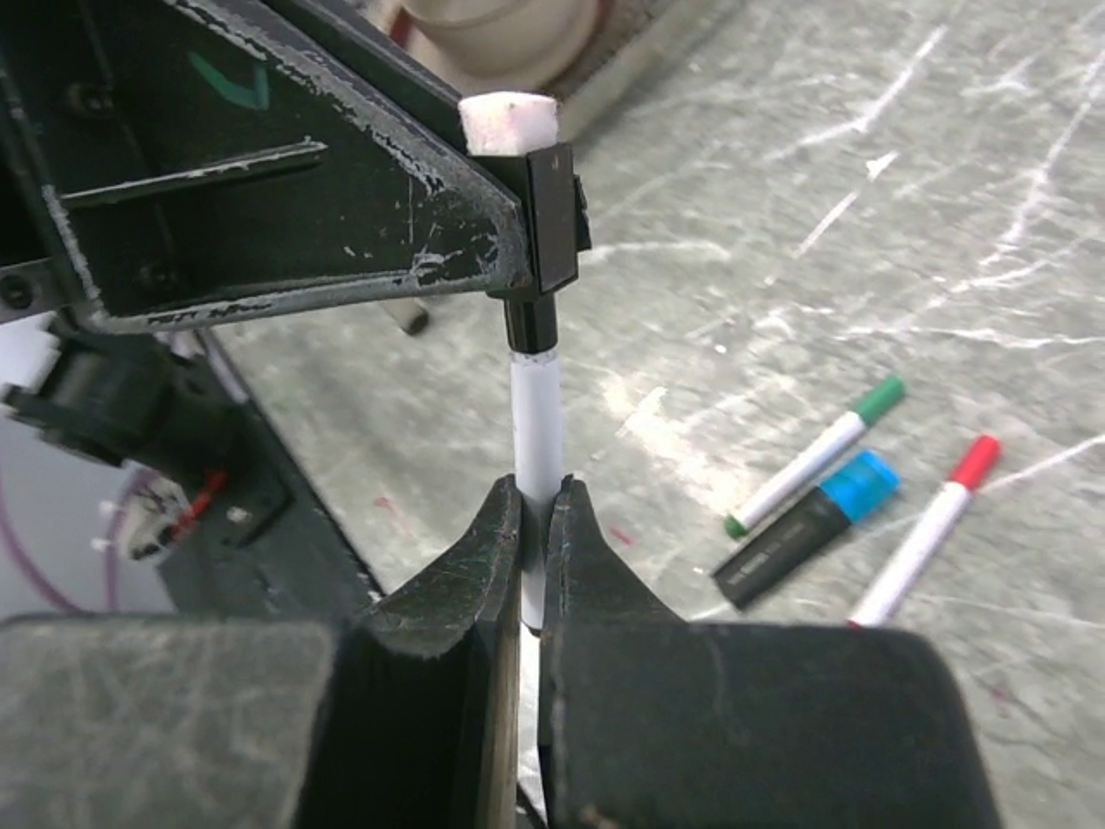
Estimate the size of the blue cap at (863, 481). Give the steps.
True size ≈ 3.3 cm
Edge pixels: (837, 507), (884, 463)
Size in pixels = √((884 − 837)² + (507 − 463)²) = 64 px
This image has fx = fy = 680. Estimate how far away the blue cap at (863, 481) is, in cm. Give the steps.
Distance = focal length × true size ÷ size in pixels = 680 × 3.3 ÷ 64 = 35.1 cm
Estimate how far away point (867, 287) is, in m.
0.404
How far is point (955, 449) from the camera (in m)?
0.349
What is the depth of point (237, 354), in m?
0.580
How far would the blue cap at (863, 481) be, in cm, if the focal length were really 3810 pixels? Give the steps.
Distance = focal length × true size ÷ size in pixels = 3810 × 3.3 ÷ 64 = 196.5 cm
